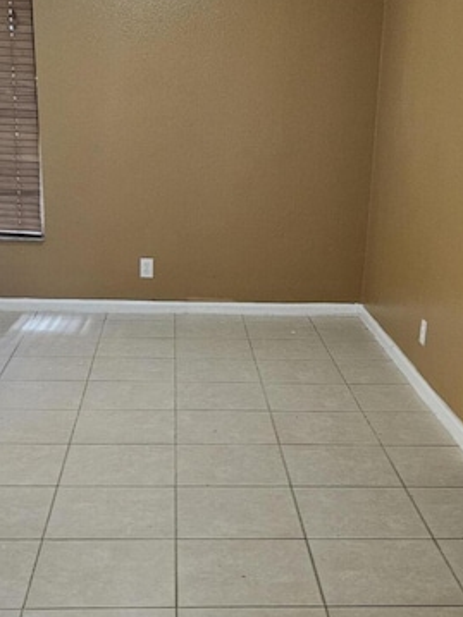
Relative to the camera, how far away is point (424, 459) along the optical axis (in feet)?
12.0

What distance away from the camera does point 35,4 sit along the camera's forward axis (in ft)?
17.8

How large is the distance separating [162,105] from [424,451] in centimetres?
276

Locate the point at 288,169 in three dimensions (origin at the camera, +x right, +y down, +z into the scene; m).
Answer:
(0.34, -0.81, 5.67)

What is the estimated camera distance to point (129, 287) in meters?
5.80

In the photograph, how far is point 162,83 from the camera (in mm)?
5538

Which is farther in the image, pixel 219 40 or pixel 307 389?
pixel 219 40

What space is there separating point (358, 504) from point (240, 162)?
2872 mm

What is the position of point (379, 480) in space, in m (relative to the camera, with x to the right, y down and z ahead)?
(0.55, 0.64, 3.45)

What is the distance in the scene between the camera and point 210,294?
5827 mm

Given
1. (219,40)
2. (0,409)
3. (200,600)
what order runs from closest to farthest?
(200,600)
(0,409)
(219,40)

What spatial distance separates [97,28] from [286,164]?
4.25 ft

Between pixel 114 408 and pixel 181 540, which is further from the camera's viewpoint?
pixel 114 408

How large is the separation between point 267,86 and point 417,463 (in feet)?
9.00

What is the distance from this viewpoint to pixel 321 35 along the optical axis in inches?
218

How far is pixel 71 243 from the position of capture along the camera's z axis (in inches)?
225

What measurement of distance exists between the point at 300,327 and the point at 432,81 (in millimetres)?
1719

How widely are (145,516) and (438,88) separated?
2.43 metres

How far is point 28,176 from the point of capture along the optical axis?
564 centimetres

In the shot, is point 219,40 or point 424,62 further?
point 219,40

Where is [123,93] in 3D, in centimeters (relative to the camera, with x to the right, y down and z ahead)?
(-61, -121, 555)

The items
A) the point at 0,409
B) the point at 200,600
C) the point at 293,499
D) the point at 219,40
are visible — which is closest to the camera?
the point at 200,600

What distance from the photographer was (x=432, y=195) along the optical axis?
437 centimetres
